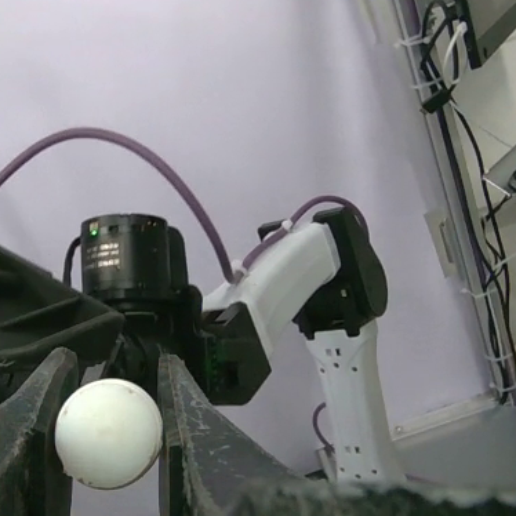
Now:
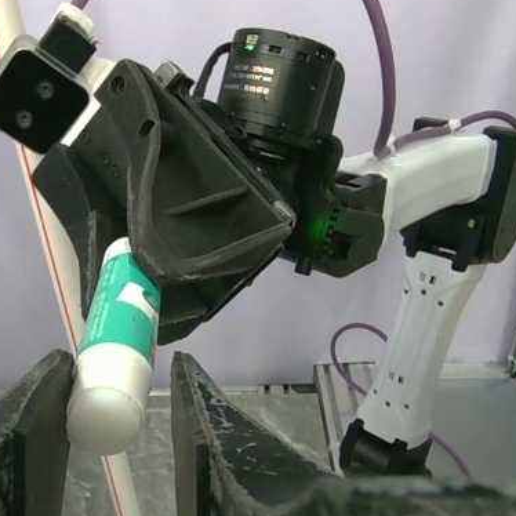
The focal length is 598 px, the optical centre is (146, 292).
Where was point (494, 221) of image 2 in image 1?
[359, 284]
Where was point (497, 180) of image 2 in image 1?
[343, 252]
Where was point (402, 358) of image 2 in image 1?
[347, 429]
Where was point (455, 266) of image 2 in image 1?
[350, 333]
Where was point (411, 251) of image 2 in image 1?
[310, 335]
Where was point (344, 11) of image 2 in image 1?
[211, 145]
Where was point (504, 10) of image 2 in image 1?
[342, 101]
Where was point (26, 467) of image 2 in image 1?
on the gripper
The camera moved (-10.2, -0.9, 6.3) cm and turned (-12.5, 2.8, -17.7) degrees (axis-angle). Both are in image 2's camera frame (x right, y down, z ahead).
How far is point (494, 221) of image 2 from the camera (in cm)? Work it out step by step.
In image 1: (359, 284)
Lens distortion: small
Corrected for the turn = (359, 284) rotated by (12.5, -2.8, 17.7) degrees = (342, 216)
Parallax in x = 342 − 494 = -152 px
Pixels from centre = 342 − 146 = 196 px
Depth = (focal length × move right − pixels from centre × move ahead) ÷ parallax = (598 × (-10.2) − 196 × 6.3) ÷ (-152) = (-6099.6 − 1234.8) ÷ (-152) = -7334.4 ÷ (-152) = 48.3 cm
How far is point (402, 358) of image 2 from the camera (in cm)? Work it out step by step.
In image 1: (347, 429)
Lens distortion: small
Corrected for the turn = (347, 429) rotated by (12.5, -2.8, 17.7) degrees = (280, 344)
Parallax in x = 280 − 402 = -122 px
Pixels from centre = 280 − 146 = 134 px
Depth = (focal length × move right − pixels from centre × move ahead) ÷ parallax = (598 × (-10.2) − 134 × 6.3) ÷ (-122) = (-6099.6 − 844.2) ÷ (-122) = -6943.8 ÷ (-122) = 56.9 cm
